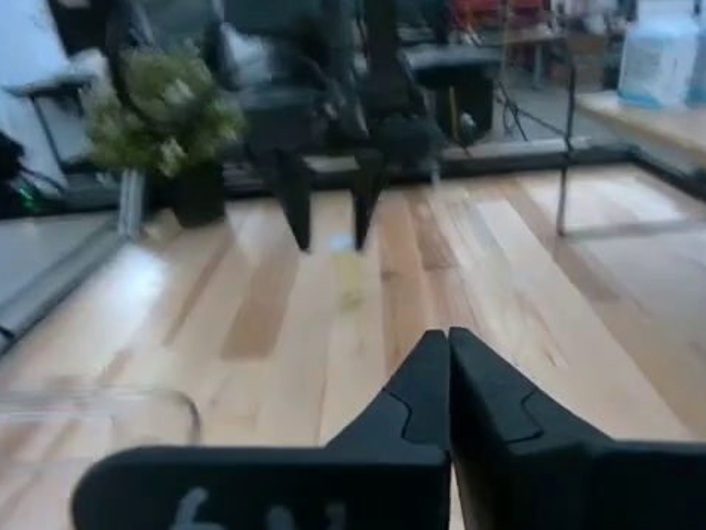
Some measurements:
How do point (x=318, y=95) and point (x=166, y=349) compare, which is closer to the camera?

point (x=318, y=95)

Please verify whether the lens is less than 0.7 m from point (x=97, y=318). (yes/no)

yes

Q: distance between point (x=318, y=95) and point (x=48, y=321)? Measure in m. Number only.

0.348

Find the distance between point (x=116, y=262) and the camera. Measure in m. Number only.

0.588

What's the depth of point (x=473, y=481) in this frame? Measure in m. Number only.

0.074

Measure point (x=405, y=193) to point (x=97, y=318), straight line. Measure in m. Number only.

0.413

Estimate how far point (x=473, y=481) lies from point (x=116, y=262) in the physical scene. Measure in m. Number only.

0.593

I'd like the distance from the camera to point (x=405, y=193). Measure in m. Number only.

0.691

